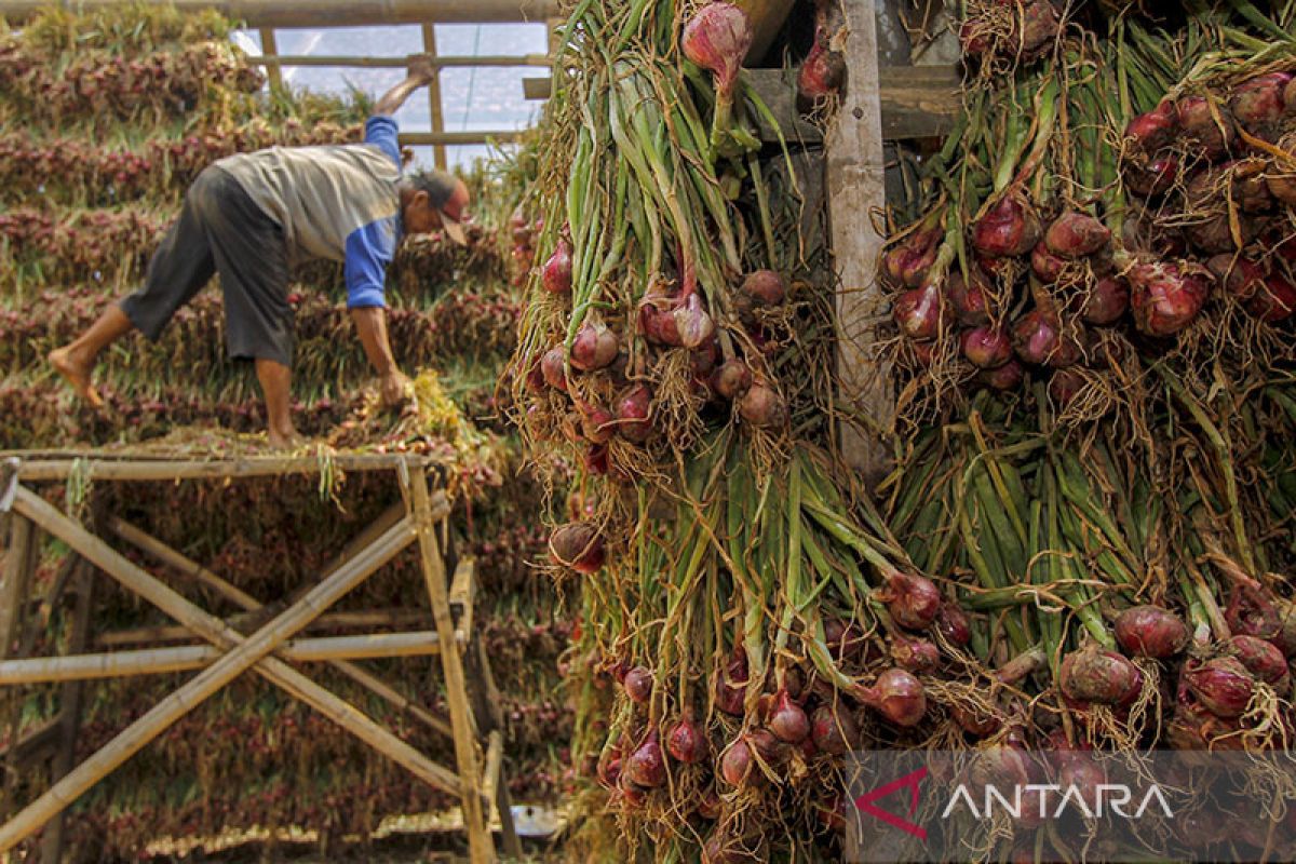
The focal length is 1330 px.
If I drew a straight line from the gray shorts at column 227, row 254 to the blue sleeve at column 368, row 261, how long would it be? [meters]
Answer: Just about 0.4 m.
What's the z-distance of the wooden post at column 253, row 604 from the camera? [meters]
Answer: It's 4.2 m away.
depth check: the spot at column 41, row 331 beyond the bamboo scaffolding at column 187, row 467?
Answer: Yes.
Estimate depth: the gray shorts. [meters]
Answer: 4.0 m or so.
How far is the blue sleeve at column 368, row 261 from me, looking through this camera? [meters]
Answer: Depth: 4.1 m.
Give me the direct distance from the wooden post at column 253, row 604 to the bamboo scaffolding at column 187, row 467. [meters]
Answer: Estimated: 0.7 m.
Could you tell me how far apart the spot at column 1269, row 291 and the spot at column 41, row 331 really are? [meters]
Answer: About 3.8 m, straight-line.
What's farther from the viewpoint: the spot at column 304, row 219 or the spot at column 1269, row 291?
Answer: The spot at column 304, row 219 is farther.
